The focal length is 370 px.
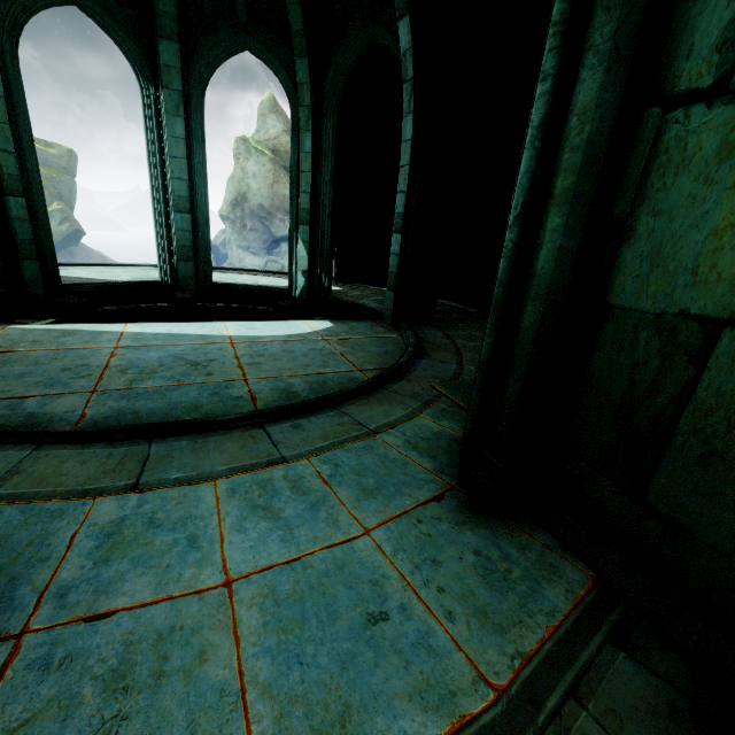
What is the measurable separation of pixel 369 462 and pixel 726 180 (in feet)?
9.22

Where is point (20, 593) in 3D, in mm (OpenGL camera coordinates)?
(-1761, -1144, -1863)

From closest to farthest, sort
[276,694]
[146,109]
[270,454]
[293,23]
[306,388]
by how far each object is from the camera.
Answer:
[276,694] < [270,454] < [306,388] < [293,23] < [146,109]

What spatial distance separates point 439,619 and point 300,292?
30.5 feet

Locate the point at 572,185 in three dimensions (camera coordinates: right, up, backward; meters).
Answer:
(1.19, 1.05, -2.12)

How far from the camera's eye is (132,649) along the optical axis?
167cm

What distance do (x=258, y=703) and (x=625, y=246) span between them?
2.97 meters

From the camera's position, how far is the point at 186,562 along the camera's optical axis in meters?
2.12

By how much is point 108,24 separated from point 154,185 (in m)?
3.07

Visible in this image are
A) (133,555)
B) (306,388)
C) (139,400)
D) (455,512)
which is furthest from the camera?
(306,388)

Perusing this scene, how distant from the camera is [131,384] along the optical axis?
14.2 ft

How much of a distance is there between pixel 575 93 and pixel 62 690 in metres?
3.80

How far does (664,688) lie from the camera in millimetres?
1725

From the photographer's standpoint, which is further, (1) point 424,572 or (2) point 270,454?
(2) point 270,454

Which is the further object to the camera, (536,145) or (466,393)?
(466,393)

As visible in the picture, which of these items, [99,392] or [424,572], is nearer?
[424,572]

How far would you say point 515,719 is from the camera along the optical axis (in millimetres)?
1559

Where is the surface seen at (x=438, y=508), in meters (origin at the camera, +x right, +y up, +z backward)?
(0.53, -1.05, -2.73)

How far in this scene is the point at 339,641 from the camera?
1787mm

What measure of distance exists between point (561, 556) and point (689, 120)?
8.46 ft

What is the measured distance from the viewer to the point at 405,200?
23.9 ft

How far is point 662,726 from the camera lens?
62.4 inches

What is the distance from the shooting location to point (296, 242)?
10.0 m
